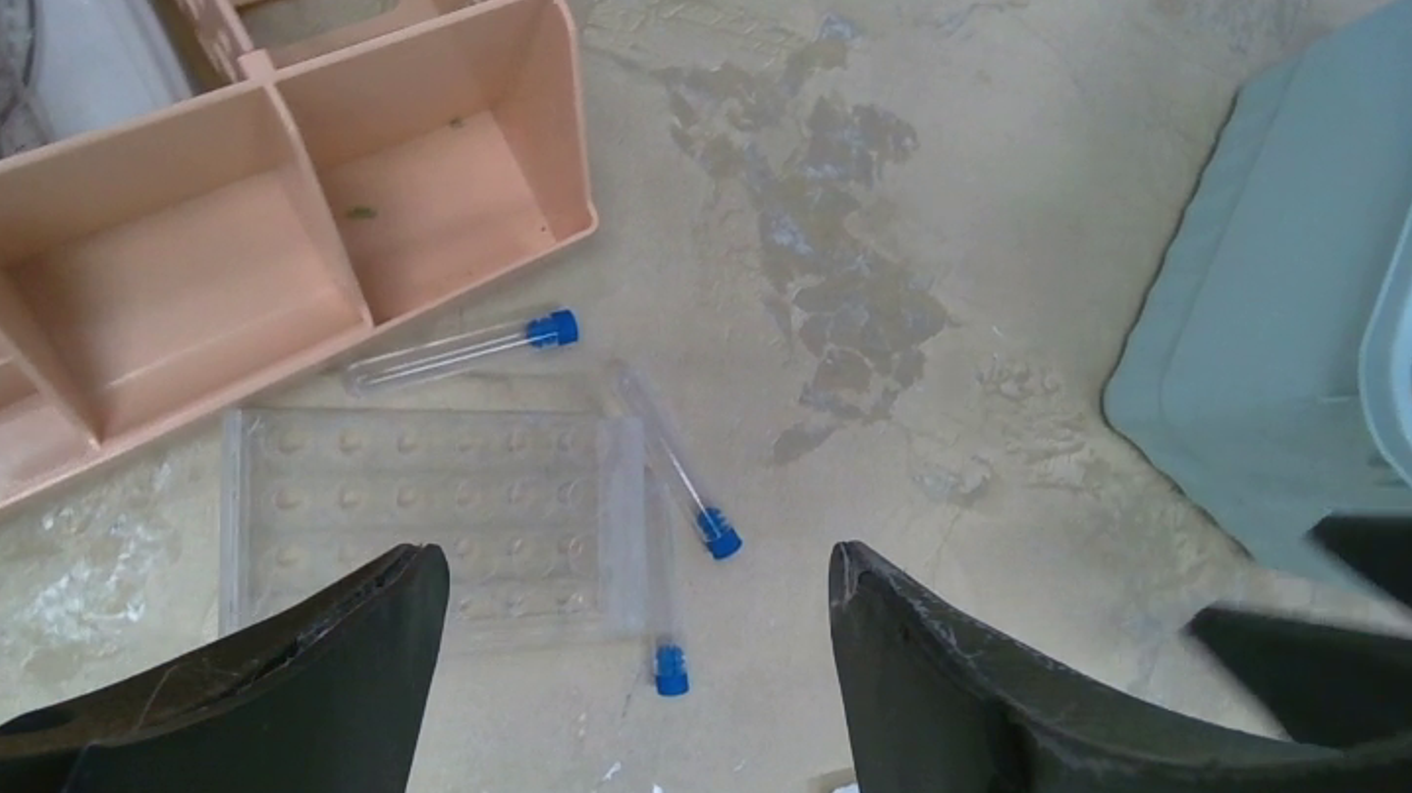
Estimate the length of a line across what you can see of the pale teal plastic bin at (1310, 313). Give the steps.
True size ~ 27.6 cm
Opposite edges: (1302, 53), (1302, 574)
Size in pixels = 574 - 53 = 521 px
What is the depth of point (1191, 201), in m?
0.470
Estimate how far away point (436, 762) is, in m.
0.296
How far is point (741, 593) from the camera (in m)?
0.347
